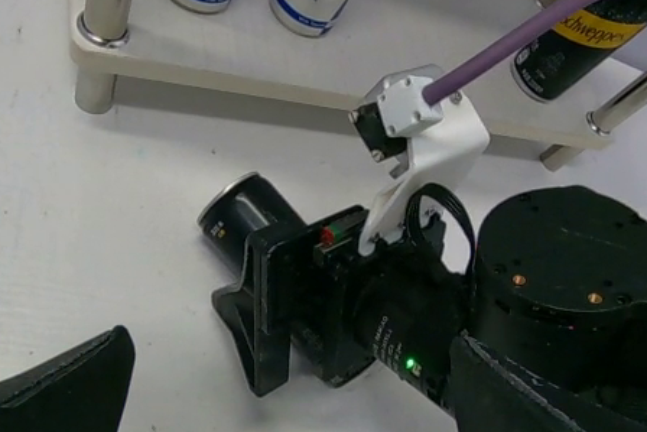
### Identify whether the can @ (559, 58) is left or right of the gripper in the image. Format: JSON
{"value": "right"}

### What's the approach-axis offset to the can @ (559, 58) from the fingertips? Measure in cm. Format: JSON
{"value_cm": 37.3}

